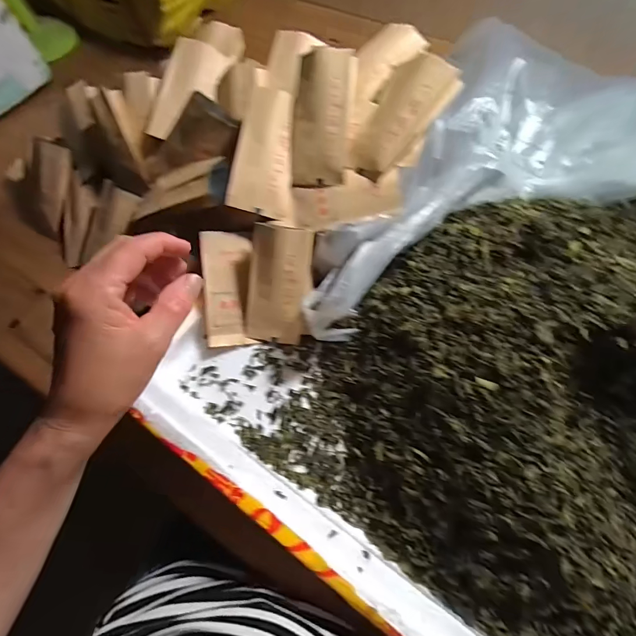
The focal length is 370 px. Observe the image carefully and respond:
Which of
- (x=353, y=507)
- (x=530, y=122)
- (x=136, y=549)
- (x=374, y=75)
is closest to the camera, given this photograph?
(x=353, y=507)

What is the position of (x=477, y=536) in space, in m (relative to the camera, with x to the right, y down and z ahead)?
(0.110, 0.151, 0.254)

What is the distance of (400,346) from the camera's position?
0.31 m

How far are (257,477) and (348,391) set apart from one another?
105mm

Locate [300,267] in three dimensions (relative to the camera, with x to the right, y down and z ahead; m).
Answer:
(-0.016, -0.046, 0.337)

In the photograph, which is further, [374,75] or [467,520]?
[374,75]

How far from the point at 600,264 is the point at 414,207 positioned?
5.48 inches

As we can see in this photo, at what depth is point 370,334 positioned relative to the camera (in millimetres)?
328

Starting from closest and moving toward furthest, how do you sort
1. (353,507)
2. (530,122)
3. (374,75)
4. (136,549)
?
1. (353,507)
2. (530,122)
3. (374,75)
4. (136,549)

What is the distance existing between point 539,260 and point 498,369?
0.339 feet

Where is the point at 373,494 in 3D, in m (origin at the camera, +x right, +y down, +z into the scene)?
(0.046, 0.145, 0.302)

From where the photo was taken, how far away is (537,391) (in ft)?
0.81

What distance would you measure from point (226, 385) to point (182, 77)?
0.31m

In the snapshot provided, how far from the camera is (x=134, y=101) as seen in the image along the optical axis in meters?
0.39

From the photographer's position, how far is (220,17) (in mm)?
659

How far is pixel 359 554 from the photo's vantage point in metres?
0.27

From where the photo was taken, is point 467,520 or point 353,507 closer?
point 467,520

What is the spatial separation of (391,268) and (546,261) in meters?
0.12

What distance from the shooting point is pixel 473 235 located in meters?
0.32

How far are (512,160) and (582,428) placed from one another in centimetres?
23.7

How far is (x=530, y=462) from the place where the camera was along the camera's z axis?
24.3 cm

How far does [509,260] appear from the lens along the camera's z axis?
0.981 feet

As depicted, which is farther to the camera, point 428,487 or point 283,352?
point 283,352
